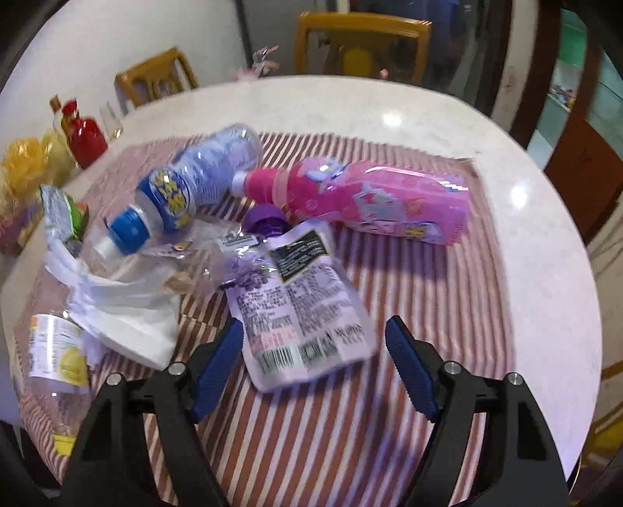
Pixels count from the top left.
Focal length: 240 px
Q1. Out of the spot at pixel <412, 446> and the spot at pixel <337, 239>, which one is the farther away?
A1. Between the spot at pixel <337, 239> and the spot at pixel <412, 446>, the one that lies farther from the camera is the spot at pixel <337, 239>.

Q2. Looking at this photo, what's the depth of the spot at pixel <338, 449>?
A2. The image puts the spot at pixel <338, 449> at a depth of 0.104m.

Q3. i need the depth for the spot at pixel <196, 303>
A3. The spot at pixel <196, 303> appears at a camera distance of 0.158m.

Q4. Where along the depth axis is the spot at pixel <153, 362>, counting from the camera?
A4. The depth of the spot at pixel <153, 362> is 0.108m.

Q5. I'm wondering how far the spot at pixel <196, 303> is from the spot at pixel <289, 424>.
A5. The spot at pixel <289, 424> and the spot at pixel <196, 303> sit about 0.106m from each other.

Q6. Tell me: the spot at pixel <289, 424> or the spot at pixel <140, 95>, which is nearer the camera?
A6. In the comparison between the spot at pixel <289, 424> and the spot at pixel <140, 95>, the closer to the camera is the spot at pixel <289, 424>.

